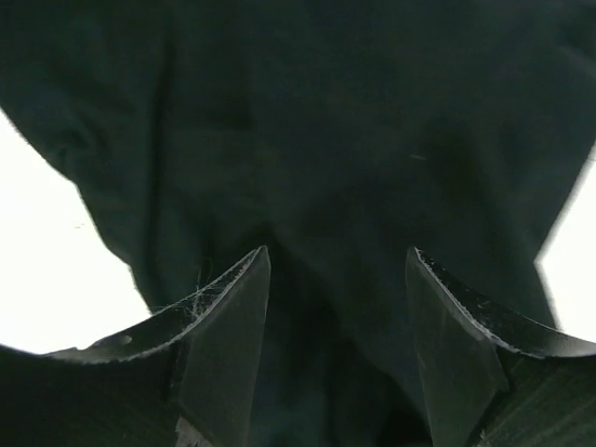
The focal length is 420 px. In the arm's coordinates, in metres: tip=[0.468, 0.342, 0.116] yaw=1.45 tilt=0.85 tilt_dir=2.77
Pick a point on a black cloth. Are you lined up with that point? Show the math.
Black cloth: at (340, 105)
Where the gripper would land, going straight down: (304, 241)
Error right in the picture ≈ 0.017 m
Error up in the picture ≈ 0.066 m
Picture right, in the arm's axes = (cos(yaw), sin(yaw)) = (cos(1.45), sin(1.45)) = (0.121, 0.993)
Picture up, in the arm's axes = (-sin(yaw), cos(yaw)) = (-0.993, 0.121)
Move = error right × picture right + error up × picture up = 0.017 × (0.121, 0.993) + 0.066 × (-0.993, 0.121) = (-0.063, 0.025) m
New position = tip + move = (0.468, 0.342) + (-0.063, 0.025) = (0.405, 0.367) m
Length of the move = √((-0.063)² + 0.025²) = 0.068 m
Lined up (within 0.02 m)? 0.068 ≥ 0.02, so no
